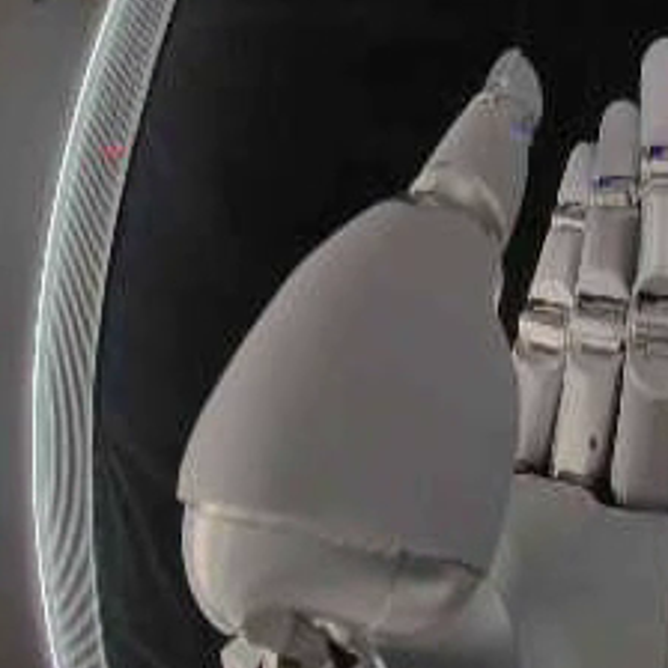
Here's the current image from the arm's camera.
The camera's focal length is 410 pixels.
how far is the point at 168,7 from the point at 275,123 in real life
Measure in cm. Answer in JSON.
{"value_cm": 95.9}
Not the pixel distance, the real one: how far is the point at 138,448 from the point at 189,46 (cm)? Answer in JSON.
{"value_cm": 96.7}
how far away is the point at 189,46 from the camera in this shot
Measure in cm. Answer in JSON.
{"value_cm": 120.3}
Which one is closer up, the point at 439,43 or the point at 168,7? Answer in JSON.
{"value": "point at 439,43"}
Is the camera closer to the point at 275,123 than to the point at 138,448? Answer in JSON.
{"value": true}
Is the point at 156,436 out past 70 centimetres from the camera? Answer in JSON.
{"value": true}
